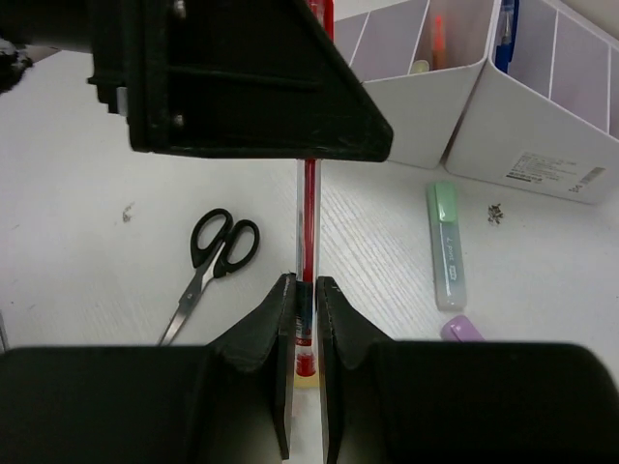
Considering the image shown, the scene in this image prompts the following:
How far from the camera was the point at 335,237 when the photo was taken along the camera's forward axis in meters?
0.35

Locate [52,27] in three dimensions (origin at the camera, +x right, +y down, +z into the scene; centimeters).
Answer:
(-8.3, -6.6, 12.3)

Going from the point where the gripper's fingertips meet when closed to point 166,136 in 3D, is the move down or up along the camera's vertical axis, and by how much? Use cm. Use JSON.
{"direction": "up", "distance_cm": 4.8}

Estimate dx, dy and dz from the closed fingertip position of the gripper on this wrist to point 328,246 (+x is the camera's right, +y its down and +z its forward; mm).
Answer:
(20, -7, 202)

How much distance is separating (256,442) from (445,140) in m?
0.32

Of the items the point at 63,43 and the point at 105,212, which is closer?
the point at 63,43

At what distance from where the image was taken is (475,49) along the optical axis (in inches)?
11.27

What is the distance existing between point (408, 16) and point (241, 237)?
0.25 metres

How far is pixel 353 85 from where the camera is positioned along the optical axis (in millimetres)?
126

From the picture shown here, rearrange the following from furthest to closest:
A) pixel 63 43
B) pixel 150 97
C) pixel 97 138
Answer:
pixel 97 138
pixel 63 43
pixel 150 97

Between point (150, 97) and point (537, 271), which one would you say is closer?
point (150, 97)

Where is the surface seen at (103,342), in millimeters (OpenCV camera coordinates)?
(-178, 98, 331)

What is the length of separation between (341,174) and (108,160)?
254mm

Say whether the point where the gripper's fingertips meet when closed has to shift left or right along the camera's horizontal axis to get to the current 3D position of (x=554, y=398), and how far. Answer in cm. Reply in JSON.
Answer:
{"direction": "right", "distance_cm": 2.0}

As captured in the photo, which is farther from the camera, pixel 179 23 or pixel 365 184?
pixel 365 184

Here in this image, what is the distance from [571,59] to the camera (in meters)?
0.30

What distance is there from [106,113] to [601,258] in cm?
52.6

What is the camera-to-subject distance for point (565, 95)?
1.008 ft

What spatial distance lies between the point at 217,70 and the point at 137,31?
24 mm

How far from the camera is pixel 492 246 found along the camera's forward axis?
0.34m

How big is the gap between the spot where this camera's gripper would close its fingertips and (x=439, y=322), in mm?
208

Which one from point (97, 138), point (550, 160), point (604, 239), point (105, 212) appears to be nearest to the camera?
point (550, 160)

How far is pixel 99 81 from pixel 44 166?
0.38 meters

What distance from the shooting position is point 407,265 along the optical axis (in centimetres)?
33.7

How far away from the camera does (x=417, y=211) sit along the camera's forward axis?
1.175 feet

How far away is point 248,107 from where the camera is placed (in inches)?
4.71

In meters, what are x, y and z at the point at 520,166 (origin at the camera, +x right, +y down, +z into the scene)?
(0.187, -0.056, 0.329)
